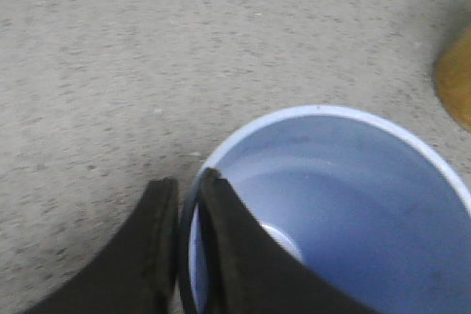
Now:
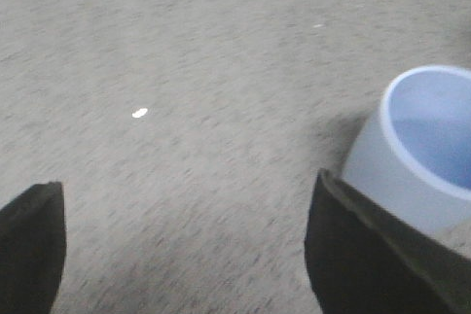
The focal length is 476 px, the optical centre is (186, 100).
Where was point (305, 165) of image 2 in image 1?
hidden
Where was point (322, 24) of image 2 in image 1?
[245, 18]
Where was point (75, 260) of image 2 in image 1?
out of view
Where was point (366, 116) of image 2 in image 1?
hidden
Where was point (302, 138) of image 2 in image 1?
hidden
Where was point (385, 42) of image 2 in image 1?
[321, 36]
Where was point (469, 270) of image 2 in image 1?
on the gripper
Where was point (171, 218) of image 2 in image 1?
out of view
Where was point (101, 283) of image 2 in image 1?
out of view
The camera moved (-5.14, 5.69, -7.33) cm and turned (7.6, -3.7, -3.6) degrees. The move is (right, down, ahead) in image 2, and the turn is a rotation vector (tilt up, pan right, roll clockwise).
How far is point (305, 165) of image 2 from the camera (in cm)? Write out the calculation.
In image 1: hidden, so can't triangulate
Estimated depth ≈ 34.3 cm
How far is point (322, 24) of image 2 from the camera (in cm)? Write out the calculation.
In image 1: (245, 18)
Lens distortion: small
With the camera's turn undone = (245, 18) rotated by (-7.6, 3.7, 3.6) degrees = (279, 86)
Shift in y = 86 − 24 = 62 px
Pixels from centre = 86 − 100 = -14 px
Depth = (focal length × move down − pixels from centre × move ahead) / shift = (476 × 5.69 − (-14) × (-7.33)) / 62 = (2708.44 − 102.62) / 62 = 2605.82 / 62 = 42.0 cm
